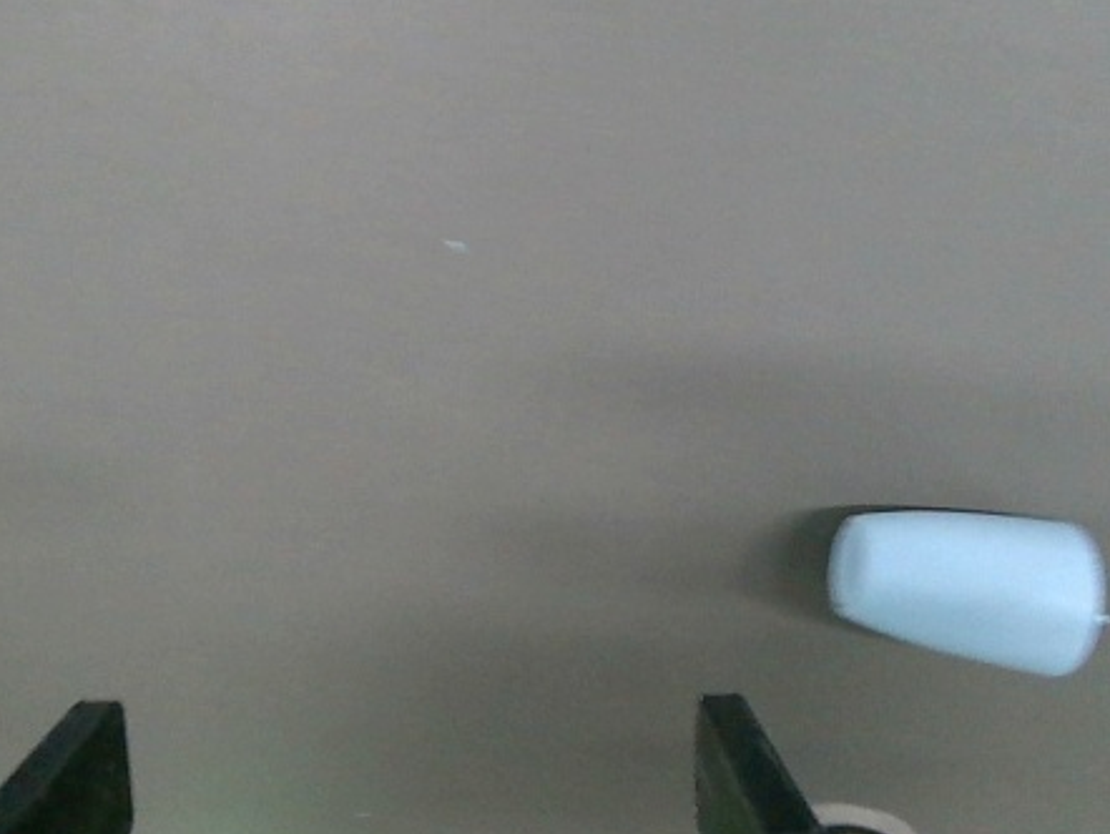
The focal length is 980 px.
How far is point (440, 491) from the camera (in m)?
0.53
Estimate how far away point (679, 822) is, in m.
0.58
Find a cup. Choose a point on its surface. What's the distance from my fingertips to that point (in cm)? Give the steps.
Where the fingertips would meet: pixel (416, 760), depth: about 16.4 cm
Cup: pixel (970, 589), depth: about 46.0 cm
Ahead = object depth - fingertip depth = 46.0 - 16.4 = 29.6 cm
Right of the fingertips: about 24.5 cm
Down from the fingertips: about 3.1 cm
Distance = sqrt(ahead^2 + right^2 + down^2) = sqrt(29.6^2 + 24.5^2 + 3.1^2) = 38.5 cm
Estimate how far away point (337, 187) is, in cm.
48.1
